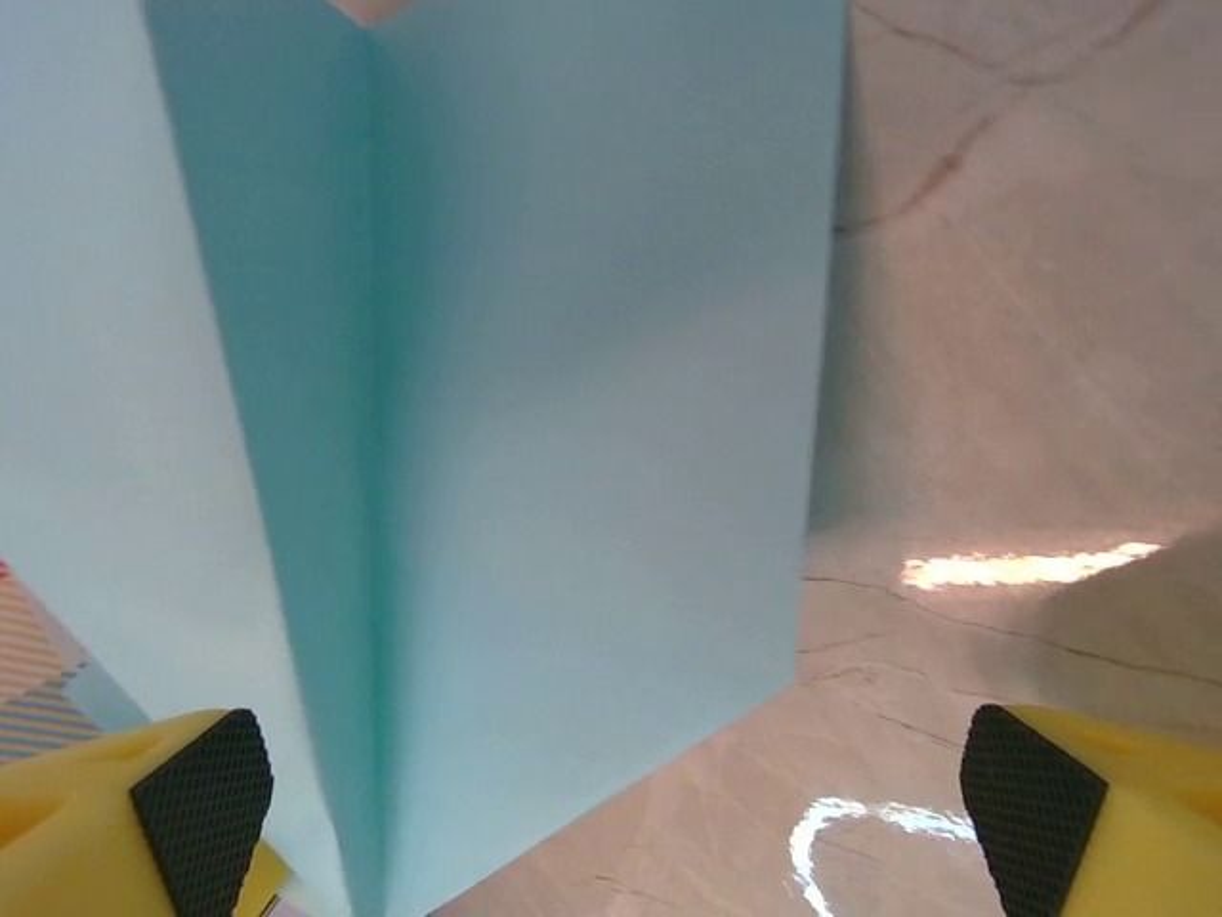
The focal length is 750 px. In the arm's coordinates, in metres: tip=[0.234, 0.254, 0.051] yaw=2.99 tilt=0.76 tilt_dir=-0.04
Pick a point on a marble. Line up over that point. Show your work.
Marble: pixel (1024, 377)
Going straight down, the gripper lands at: (781, 594)
Gap right in the picture ≈ 0.024 m
Gap up in the picture ≈ 0.042 m
Picture right, in the arm's axes = (cos(yaw), sin(yaw)) = (cos(2.99), sin(2.99)) = (-0.989, 0.151)
Picture up, in the arm's axes = (-sin(yaw), cos(yaw)) = (-0.151, -0.989)
Move = gap right × picture right + gap up × picture up = 0.024 × (-0.989, 0.151) + 0.042 × (-0.151, -0.989) = (-0.030, -0.038) m
Goal = tip + move = (0.234, 0.254) + (-0.030, -0.038) = (0.204, 0.216) m
Distance to move = √((-0.030)² + (-0.038)²) = 0.048 m
Lined up already (within 0.02 m)? 0.048 ≥ 0.02, so no
